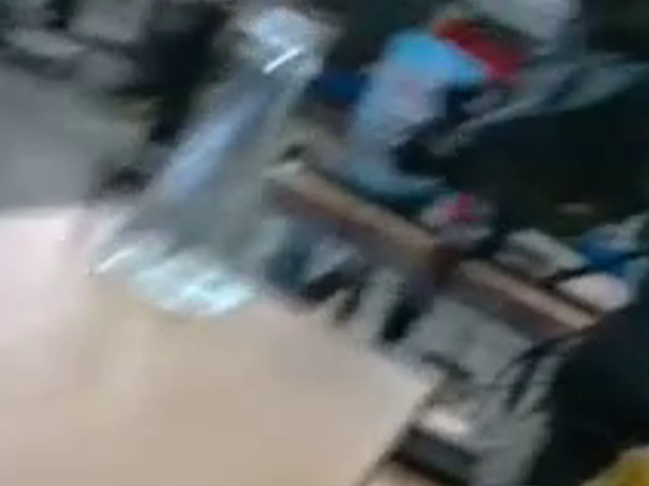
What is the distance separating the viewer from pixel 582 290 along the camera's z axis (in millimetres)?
2053

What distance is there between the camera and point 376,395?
17.76 inches

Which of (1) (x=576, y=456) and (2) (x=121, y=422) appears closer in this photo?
(2) (x=121, y=422)

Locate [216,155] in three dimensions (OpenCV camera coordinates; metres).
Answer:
(-0.043, -0.036, 0.458)

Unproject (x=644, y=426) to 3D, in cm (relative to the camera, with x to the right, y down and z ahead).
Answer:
(23.3, 13.3, 69.9)

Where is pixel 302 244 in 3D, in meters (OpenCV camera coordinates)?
(-0.032, 0.006, 1.944)

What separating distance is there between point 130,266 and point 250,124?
8.0 centimetres

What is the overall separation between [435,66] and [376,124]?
0.162 meters

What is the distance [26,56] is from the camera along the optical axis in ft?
17.067

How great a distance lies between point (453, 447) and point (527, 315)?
102.2 centimetres

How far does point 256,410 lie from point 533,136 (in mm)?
146

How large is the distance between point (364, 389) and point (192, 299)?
84 mm

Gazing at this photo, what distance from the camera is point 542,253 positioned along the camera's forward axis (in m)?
2.217

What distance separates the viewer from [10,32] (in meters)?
5.185

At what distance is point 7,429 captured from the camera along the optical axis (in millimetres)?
298

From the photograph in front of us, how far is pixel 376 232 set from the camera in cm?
186.2

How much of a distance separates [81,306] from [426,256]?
57.59 inches

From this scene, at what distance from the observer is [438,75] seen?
199.2cm

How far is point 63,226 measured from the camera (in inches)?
19.40
